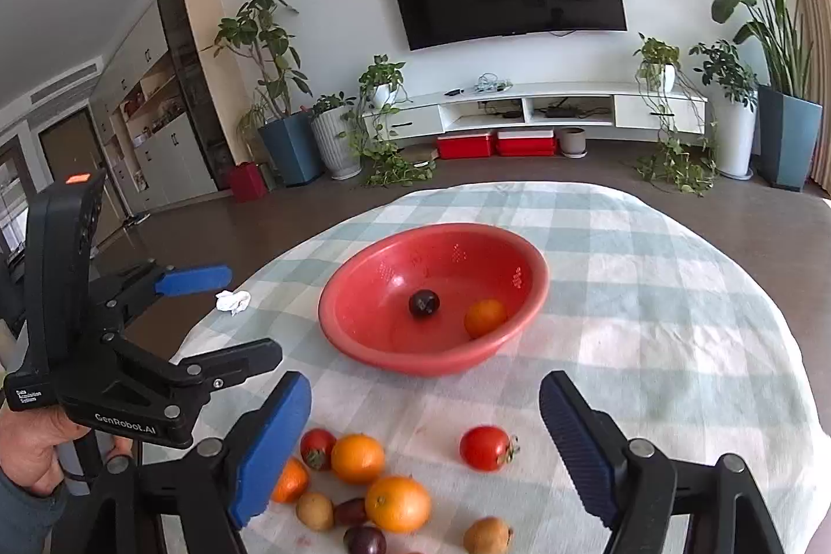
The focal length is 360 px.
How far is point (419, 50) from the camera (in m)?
1.96
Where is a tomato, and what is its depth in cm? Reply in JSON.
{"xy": [488, 448], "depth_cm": 20.0}
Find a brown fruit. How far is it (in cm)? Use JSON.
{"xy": [488, 537], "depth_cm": 15.5}
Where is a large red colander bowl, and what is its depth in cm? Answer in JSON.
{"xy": [466, 264], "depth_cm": 37.0}
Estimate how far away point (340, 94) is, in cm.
220.9
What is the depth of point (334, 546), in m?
0.18
